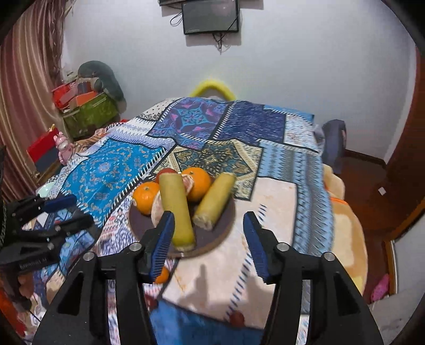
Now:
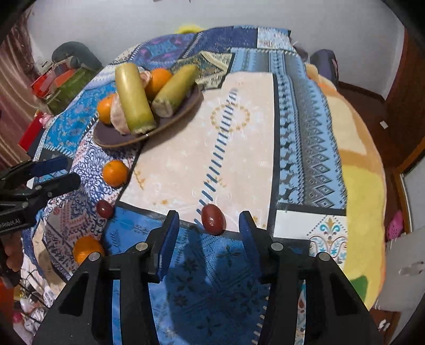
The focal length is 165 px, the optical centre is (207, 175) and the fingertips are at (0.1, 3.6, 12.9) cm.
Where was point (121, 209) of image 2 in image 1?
[164, 304]
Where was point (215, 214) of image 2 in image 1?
[240, 319]
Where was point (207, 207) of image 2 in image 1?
[234, 314]
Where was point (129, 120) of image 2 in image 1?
[173, 238]
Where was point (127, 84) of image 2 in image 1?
[174, 198]
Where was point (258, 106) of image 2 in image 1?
[280, 230]
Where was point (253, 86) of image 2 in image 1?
[279, 202]
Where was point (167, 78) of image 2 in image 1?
[207, 187]
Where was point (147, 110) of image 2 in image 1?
[189, 229]
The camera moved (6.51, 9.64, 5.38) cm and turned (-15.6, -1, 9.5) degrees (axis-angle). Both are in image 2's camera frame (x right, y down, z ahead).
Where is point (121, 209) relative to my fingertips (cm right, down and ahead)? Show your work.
Same point in image 1: (164, 304)
Lens distortion: too large to triangulate
Estimated depth ≈ 16.4 cm
Right of the camera ≈ -9.7 cm
Down from the camera ≈ 3.8 cm
From the fingertips = (right, down, depth) - fingertips = (-9.7, 3.8, 16.4) - (0.1, 3.6, 12.9) = (-9.8, 0.2, 3.5) cm
Would the fingertips close on that exact spot? no
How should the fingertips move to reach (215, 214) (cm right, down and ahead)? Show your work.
Same point in image 1: (240, 319)
Lens distortion: too large to triangulate
Estimated depth ≈ 13.8 cm
Right of the camera = (x - centre x) · depth / focal length = (215 - 207) · 13.8 / 165 = 0.7 cm
Down from the camera = (y - centre y) · depth / focal length = (214 - 175) · 13.8 / 165 = 3.3 cm
From the fingertips = (right, down, depth) - fingertips = (0.7, 3.3, 13.8) - (0.1, 3.6, 12.9) = (0.6, -0.3, 0.9) cm
Would the fingertips close on that exact spot? maybe
